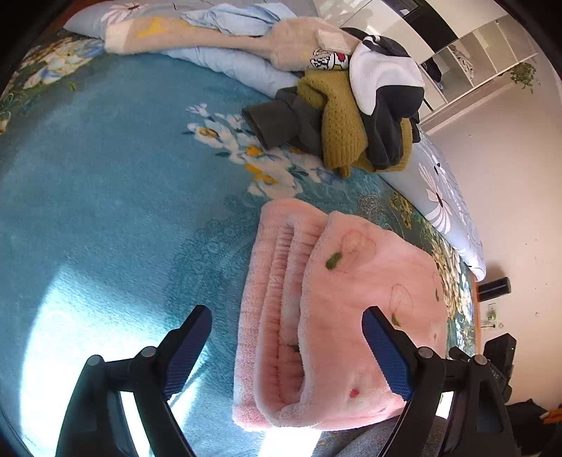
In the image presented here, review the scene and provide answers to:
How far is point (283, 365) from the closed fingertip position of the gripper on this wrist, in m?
0.045

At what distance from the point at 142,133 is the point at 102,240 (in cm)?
13.5

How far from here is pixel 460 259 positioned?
0.674 metres

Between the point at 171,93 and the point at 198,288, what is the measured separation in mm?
274

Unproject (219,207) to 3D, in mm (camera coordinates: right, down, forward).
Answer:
(-67, -41, 213)

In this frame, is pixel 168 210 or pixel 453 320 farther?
pixel 453 320

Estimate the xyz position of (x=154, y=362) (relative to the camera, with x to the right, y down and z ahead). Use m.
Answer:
(-0.049, 0.043, 0.062)

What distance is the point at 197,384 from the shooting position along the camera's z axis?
144 mm

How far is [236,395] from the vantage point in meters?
0.132

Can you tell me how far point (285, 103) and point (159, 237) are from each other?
0.810ft

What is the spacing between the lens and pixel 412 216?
46.8 cm

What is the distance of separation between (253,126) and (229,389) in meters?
0.319

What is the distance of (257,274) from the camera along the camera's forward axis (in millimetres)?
179

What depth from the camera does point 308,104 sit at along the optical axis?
10.71 inches

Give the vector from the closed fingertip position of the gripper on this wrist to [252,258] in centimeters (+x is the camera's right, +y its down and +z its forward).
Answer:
(-2.9, -2.5, 6.0)

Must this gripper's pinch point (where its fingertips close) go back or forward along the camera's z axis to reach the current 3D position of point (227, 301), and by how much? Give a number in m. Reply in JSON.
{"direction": "forward", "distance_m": 0.055}

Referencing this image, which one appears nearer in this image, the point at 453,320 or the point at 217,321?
the point at 217,321

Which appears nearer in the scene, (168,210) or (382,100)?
(168,210)

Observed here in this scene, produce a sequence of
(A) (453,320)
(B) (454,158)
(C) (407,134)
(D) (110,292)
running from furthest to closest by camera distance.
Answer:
(B) (454,158) → (A) (453,320) → (C) (407,134) → (D) (110,292)

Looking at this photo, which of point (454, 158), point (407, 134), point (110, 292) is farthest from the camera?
point (454, 158)

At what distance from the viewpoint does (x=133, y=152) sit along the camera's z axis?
174 millimetres

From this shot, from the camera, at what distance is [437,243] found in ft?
1.755

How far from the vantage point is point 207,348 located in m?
0.161

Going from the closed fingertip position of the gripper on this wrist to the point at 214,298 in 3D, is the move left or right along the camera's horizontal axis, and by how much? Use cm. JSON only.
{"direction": "left", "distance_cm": 6.2}

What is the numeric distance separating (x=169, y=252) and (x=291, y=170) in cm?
19.4

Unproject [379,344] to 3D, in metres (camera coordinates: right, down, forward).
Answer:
(0.045, 0.046, 0.088)

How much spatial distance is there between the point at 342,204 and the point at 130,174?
0.948 feet
